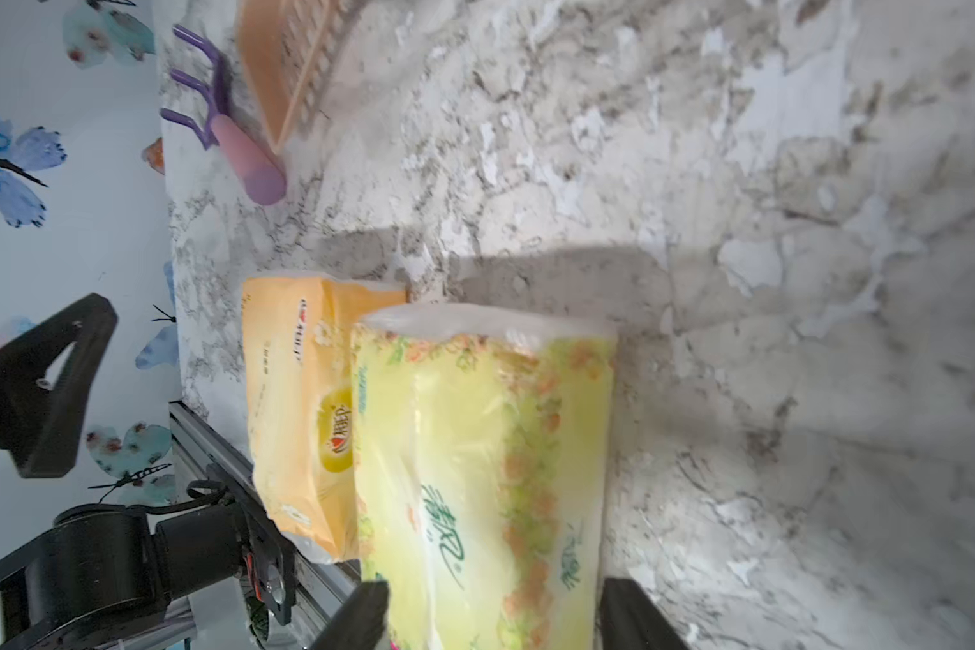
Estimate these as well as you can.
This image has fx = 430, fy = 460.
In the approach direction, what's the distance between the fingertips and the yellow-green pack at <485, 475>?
2.7 cm.

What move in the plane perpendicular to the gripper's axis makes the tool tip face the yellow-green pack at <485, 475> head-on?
0.0 cm to the left, 1.3 cm up.

